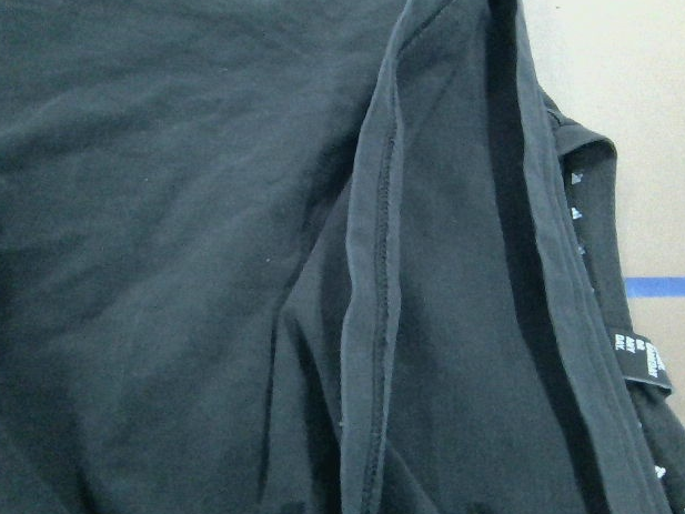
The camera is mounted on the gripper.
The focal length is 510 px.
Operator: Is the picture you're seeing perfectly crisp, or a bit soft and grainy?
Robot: It's a bit soft and grainy, though the seams and folds can still be made out.
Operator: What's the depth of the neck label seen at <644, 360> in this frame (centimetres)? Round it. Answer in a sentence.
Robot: The camera depth at the neck label seen at <644, 360> is 21 cm.
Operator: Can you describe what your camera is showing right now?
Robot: A dark garment with stitched seams and a small black tag with white lettering lies loosely on a pale tan surface that has a strip of blue on it.
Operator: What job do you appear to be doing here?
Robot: Handling a garment, perhaps to fold it
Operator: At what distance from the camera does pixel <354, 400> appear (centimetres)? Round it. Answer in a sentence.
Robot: From the lens, pixel <354, 400> is about 19 cm away.
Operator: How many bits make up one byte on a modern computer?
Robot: Eight bits
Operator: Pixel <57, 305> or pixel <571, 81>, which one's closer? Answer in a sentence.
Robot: In the comparison between pixel <571, 81> and pixel <57, 305>, the closer to the camera is pixel <57, 305>.
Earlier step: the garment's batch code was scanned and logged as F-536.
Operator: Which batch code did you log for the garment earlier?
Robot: The batch code logged for the garment was F-536.
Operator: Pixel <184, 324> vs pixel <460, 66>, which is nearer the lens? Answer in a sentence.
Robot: Between pixel <184, 324> and pixel <460, 66>, the one more in the foreground is pixel <184, 324>.
